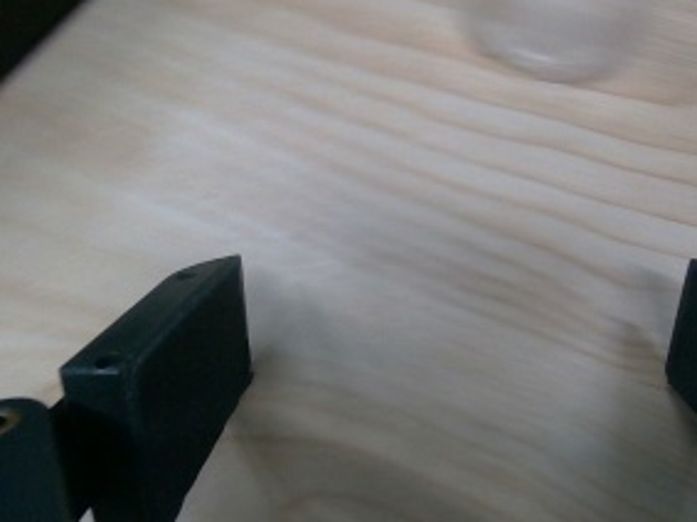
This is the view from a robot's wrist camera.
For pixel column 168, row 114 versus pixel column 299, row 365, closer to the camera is pixel column 299, row 365.
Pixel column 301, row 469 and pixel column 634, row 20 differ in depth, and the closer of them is pixel column 301, row 469.
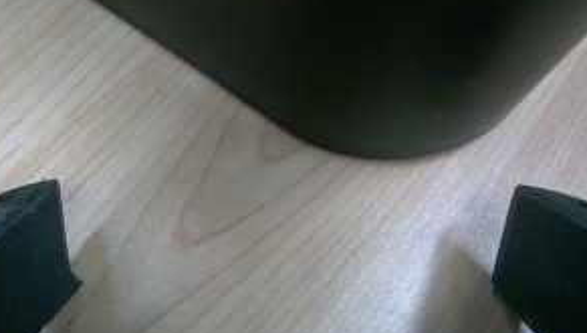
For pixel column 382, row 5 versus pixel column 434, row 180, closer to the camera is pixel column 382, row 5.
